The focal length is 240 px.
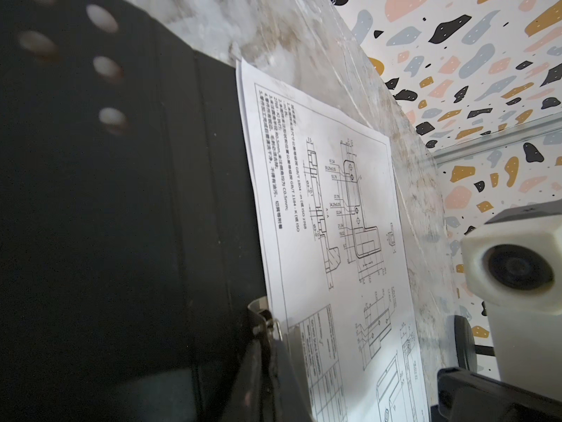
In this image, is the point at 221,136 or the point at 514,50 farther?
the point at 514,50

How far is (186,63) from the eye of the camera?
0.303 feet

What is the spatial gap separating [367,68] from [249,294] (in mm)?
301

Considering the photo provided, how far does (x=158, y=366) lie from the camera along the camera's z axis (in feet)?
0.215

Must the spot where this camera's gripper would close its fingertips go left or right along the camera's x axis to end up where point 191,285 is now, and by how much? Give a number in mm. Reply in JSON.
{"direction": "left", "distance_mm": 24}

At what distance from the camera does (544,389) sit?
0.115 m

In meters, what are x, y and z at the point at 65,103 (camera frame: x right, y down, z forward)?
(-0.056, -0.026, 0.059)

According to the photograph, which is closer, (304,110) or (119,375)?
(119,375)

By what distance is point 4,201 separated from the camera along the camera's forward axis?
48mm

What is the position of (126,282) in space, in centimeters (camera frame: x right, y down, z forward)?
(-4.3, 1.9, 6.3)

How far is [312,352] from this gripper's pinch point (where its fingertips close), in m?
0.039

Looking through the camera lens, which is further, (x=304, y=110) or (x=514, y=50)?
(x=514, y=50)

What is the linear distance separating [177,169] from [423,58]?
1.388 ft

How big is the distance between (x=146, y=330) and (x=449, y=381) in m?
0.148

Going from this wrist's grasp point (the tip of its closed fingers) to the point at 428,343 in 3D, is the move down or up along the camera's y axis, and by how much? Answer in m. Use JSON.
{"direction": "down", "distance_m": 0.106}

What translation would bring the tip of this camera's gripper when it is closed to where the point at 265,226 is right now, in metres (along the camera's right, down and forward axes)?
(-0.001, -0.048, 0.018)

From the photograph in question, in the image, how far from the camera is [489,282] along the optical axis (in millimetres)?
108

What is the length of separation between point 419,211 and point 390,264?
0.203m

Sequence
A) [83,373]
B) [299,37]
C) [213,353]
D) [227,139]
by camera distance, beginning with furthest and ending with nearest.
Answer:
[299,37], [227,139], [213,353], [83,373]

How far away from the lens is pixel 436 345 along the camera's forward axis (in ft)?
1.121

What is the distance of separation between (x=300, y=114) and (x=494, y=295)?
0.129m

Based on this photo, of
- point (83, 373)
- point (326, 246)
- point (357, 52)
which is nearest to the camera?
point (83, 373)

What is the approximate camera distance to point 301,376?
110 millimetres

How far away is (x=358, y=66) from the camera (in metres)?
0.271

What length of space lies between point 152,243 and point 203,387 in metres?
0.047

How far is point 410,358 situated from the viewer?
241 mm

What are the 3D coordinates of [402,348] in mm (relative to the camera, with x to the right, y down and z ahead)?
(115, 123, 228)
